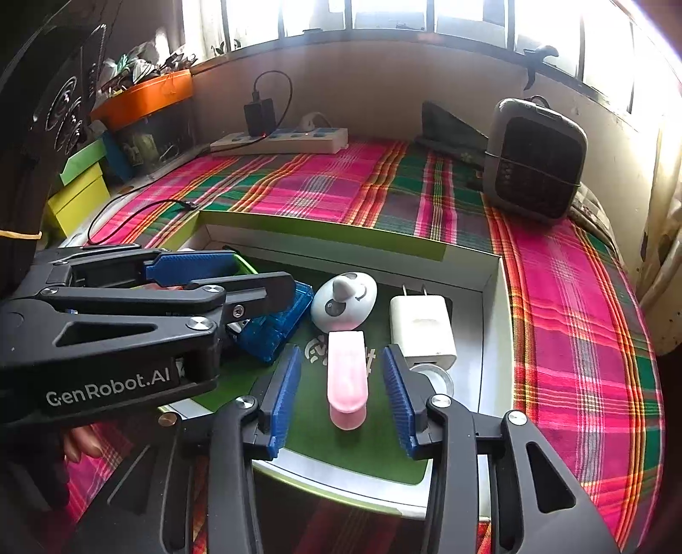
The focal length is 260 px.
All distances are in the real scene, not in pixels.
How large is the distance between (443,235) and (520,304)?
0.303 feet

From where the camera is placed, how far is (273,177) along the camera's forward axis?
30.7cm

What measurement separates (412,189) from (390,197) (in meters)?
0.038

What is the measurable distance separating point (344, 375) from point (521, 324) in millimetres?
131

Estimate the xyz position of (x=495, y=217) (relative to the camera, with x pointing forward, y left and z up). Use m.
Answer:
(0.241, -0.168, 0.074)

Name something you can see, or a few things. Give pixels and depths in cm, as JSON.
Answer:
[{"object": "pink clip", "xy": [348, 379], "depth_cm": 11.0}]

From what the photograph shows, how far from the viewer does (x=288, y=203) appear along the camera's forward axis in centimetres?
26.3

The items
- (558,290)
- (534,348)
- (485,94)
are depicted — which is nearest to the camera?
(534,348)

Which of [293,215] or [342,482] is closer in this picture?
[342,482]

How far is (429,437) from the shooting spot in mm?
66

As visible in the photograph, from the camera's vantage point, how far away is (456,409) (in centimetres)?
7.2

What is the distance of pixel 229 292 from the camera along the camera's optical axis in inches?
3.79

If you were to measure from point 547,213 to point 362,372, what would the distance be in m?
0.274

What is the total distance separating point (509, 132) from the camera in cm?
18.9

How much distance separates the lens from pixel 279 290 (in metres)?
0.117

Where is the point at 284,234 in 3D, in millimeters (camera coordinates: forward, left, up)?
(189, 41, 38)

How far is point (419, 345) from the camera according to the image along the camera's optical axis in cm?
12.3

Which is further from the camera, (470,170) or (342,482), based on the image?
(470,170)
